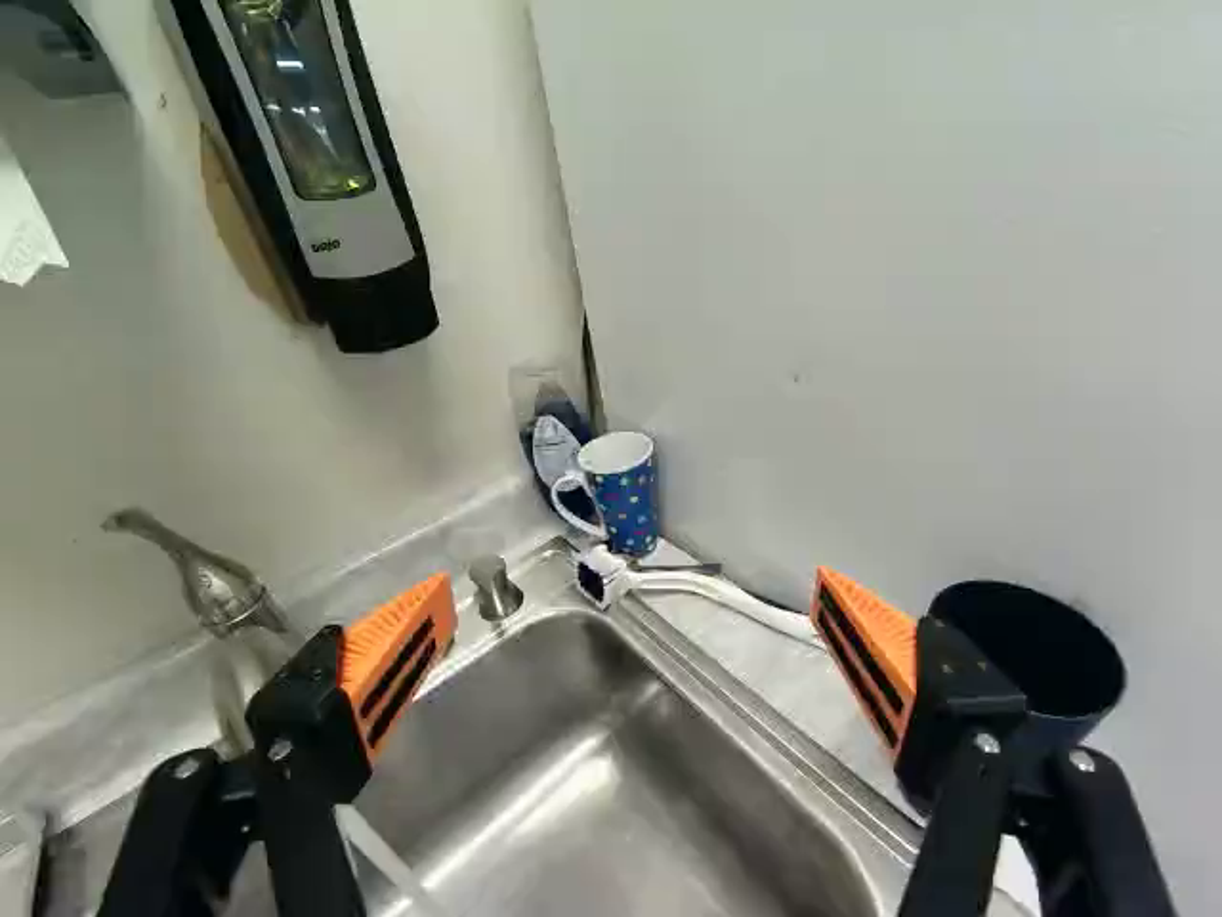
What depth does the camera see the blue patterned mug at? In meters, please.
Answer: 0.491m
